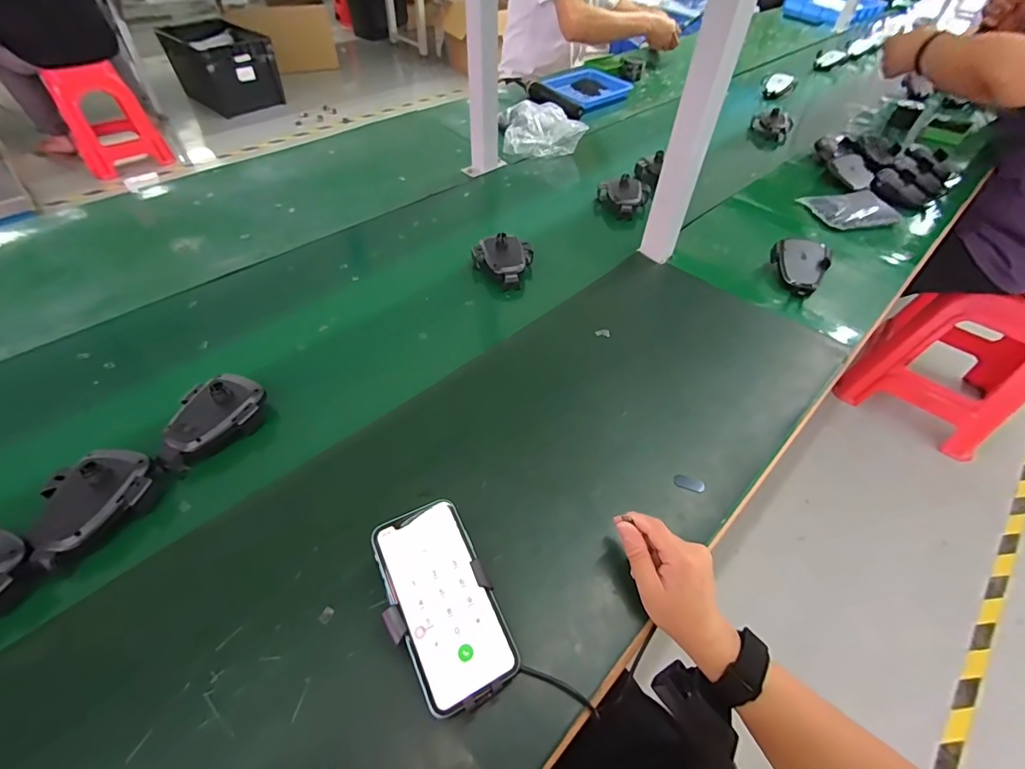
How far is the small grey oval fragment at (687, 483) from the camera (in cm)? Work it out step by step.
Edge pixels: (673, 478), (705, 488)
True span ≈ 3.7 cm
Span in pixels = √((705 - 673)² + (488 - 478)²) = 34 px
Focal length ≈ 450 px
Depth = focal length · true span / span in pixels = 450 · 3.7 / 34 = 49.0 cm
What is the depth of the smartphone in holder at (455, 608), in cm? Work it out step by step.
Edge pixels: (394, 518), (478, 705)
True span ≈ 17.3 cm
Span in pixels = √((478 - 394)² + (705 - 518)²) = 205 px
Depth = focal length · true span / span in pixels = 450 · 17.3 / 205 = 38.0 cm
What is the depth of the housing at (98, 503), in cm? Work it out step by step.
Edge pixels: (30, 558), (151, 457)
True span ≈ 15.1 cm
Span in pixels = √((151 - 30)² + (558 - 457)²) = 158 px
Depth = focal length · true span / span in pixels = 450 · 15.1 / 158 = 43.0 cm
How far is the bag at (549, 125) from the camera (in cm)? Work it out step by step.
Edge pixels: (501, 121), (586, 125)
True span ≈ 19.6 cm
Span in pixels = √((586 - 501)² + (125 - 121)²) = 85 px
Depth = focal length · true span / span in pixels = 450 · 19.6 / 85 = 103.8 cm
